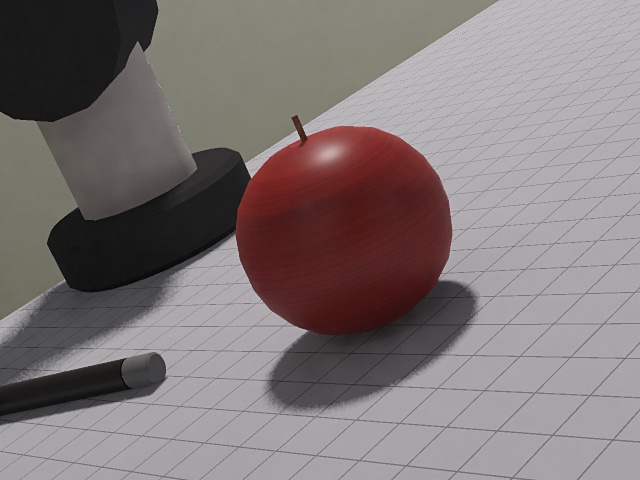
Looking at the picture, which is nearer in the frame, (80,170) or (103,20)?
(103,20)

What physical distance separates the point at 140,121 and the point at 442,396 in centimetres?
34.5

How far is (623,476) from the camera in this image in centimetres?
32.0

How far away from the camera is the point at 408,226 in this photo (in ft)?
1.472

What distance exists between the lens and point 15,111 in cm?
67.5

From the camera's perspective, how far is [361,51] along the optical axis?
3.274m

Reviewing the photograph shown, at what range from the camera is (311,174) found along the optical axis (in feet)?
1.476

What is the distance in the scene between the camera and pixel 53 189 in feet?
11.766

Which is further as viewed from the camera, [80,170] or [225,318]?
[80,170]

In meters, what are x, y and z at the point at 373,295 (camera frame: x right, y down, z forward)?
(0.019, 0.020, 0.451)

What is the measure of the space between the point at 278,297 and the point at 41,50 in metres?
0.270

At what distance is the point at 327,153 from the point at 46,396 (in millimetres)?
184

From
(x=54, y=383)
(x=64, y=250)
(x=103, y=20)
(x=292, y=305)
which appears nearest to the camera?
(x=292, y=305)

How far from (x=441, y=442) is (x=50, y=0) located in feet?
1.239

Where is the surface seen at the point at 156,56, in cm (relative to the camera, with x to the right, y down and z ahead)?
(-44.2, -49.6, 338.2)

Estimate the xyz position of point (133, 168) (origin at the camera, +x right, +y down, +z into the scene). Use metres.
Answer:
(-0.104, -0.040, 0.699)

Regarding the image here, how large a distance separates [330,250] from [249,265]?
0.039 meters

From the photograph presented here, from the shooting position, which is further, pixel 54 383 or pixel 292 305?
pixel 54 383

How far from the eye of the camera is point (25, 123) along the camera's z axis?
3526mm

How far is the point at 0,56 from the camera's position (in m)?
0.665

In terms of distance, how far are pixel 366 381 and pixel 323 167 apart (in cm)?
7.8

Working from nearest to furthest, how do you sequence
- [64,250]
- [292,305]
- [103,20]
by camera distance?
[292,305] → [103,20] → [64,250]

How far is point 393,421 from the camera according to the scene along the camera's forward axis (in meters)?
0.404
